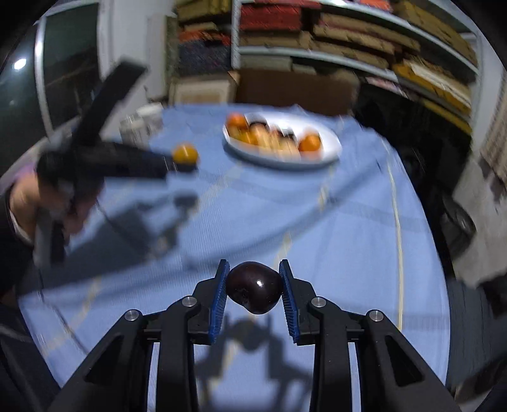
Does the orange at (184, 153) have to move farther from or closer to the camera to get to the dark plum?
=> closer
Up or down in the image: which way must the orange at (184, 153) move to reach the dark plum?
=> down
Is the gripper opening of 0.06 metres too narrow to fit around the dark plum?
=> nope
